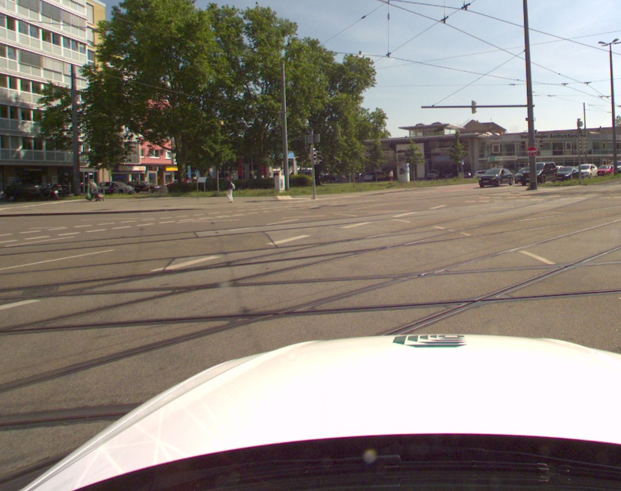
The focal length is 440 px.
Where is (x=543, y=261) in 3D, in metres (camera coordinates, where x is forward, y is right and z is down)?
(6.50, 3.75, 0.32)

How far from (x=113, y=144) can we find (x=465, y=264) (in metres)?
38.1

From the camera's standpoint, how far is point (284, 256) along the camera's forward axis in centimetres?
904

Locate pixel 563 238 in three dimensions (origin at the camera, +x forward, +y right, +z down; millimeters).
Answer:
(8241, 5257, -40)

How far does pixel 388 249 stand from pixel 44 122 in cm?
4094

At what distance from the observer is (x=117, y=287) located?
7.65 metres

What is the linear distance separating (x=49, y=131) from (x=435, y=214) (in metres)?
37.6

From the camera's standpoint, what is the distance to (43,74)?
162 feet

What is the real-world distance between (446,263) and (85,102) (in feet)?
144

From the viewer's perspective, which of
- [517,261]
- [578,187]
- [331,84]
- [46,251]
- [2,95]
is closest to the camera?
[517,261]

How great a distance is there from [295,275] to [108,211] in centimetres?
2200

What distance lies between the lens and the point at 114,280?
8209mm

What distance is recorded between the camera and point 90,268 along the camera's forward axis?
374 inches

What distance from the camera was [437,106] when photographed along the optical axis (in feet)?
94.7

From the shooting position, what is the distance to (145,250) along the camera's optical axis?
11097 mm

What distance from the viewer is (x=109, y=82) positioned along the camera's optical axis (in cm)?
4202

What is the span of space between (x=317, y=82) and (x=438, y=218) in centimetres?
3621

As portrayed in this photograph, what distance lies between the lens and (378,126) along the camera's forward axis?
180 ft

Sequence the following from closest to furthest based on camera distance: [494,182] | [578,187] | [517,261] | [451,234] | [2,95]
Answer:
[517,261] → [451,234] → [578,187] → [494,182] → [2,95]

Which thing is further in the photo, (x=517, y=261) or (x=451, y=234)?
(x=451, y=234)

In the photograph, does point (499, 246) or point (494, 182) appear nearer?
point (499, 246)

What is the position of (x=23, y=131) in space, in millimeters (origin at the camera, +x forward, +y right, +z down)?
(47669, -25708, -11014)

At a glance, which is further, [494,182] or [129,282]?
[494,182]
